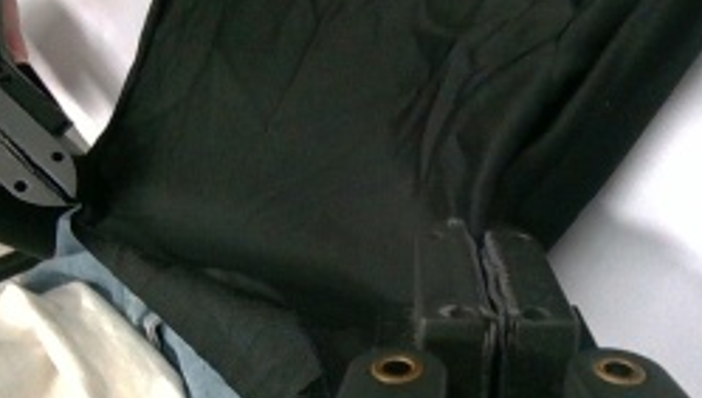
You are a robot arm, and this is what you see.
Input: Of the two, the garment located at [376, 69] and the surface at [607, 128], which is closest to the camera?
Output: surface at [607, 128]
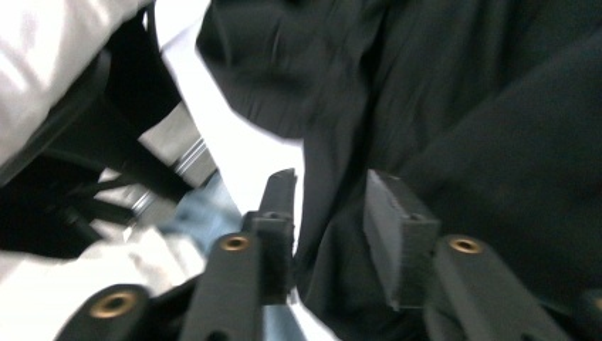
Input: Of the two, the surface at [575, 117] and the garment located at [496, 105], which is closest to the camera?
Output: surface at [575, 117]
